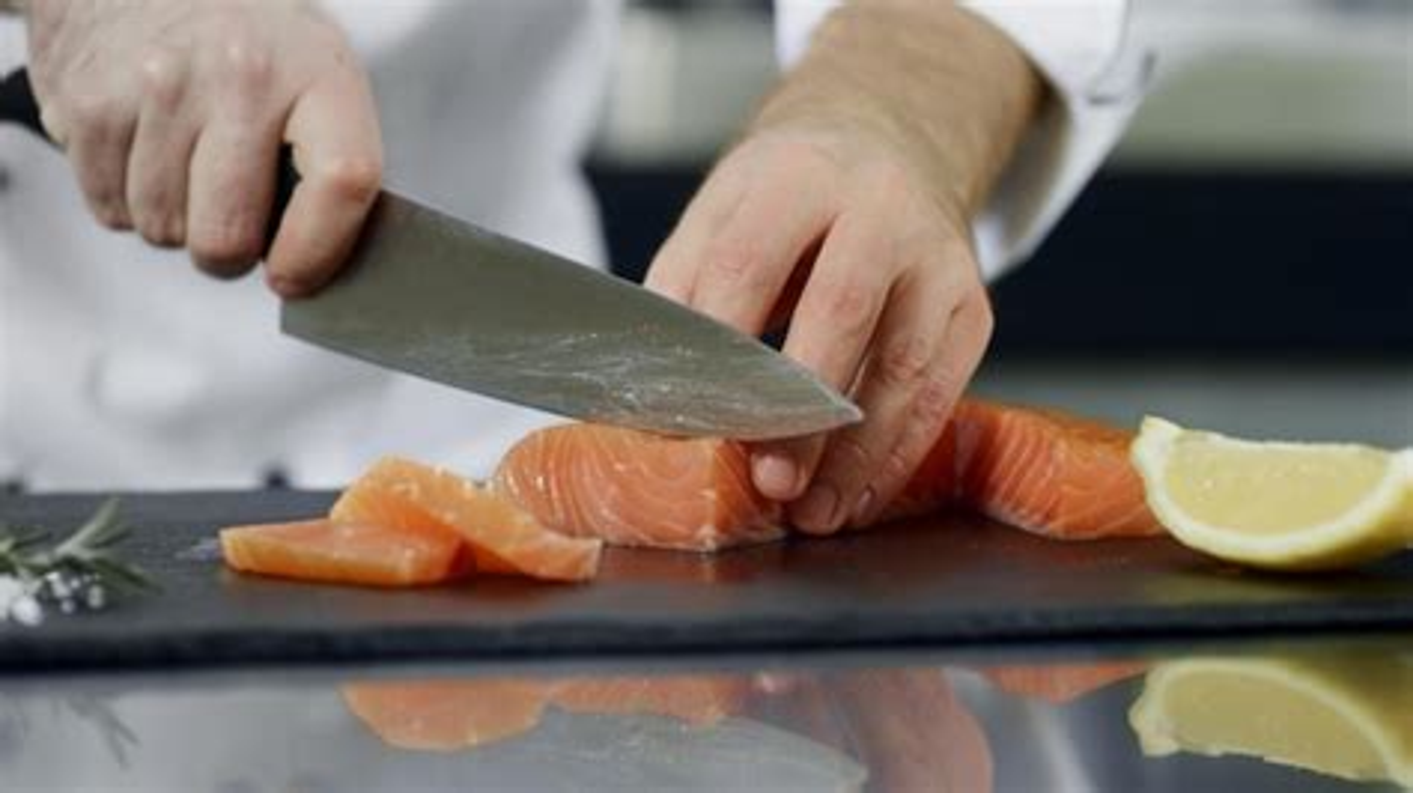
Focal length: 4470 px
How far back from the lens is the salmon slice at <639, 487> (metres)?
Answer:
Estimated at 1.43 m.
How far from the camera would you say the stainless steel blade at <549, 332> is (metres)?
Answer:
Depth: 1.42 m.
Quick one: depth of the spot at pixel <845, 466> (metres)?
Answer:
Looks like 1.45 m.
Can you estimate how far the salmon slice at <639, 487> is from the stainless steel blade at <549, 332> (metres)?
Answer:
They're about 0.06 m apart.
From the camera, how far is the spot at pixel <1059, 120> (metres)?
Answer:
Maybe 1.74 m.
